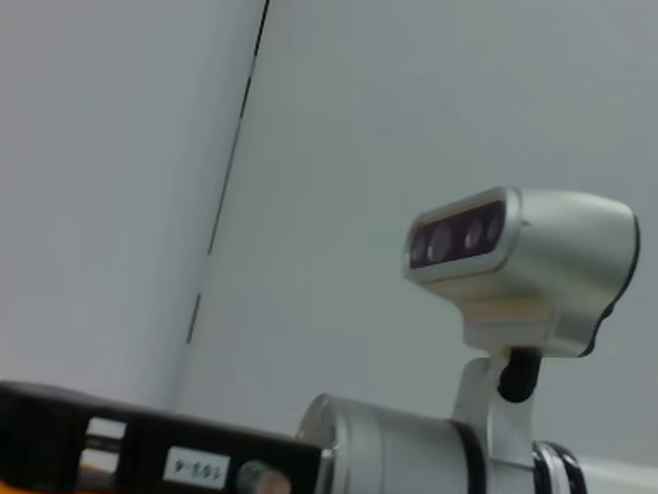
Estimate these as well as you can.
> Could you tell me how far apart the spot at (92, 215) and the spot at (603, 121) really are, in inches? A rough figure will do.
15 in
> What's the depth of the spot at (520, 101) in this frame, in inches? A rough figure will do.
32 in
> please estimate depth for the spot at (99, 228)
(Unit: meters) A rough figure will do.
0.71 m
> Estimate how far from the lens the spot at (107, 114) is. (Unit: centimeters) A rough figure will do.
69 cm
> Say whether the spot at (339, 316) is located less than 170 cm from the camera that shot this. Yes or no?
yes
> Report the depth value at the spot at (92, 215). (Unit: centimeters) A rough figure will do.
70 cm
